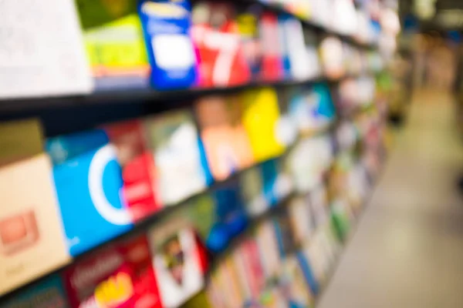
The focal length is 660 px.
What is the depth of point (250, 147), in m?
2.024
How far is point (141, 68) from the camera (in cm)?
149.9
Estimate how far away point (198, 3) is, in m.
1.802
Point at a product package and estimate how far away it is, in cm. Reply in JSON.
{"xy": [88, 189], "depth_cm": 138.1}
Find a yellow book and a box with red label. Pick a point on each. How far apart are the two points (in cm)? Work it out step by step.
Yellow book: at (262, 122), depth ≈ 214.5 cm
Box with red label: at (135, 168), depth ≈ 150.5 cm
Gap in the image plane ≈ 34.7 cm
Depth gap = 214.5 - 150.5 = 64.0 cm
Total distance = √(gap in the image plane² + depth gap²) = √(34.7² + 64.0²) = 72.8 cm
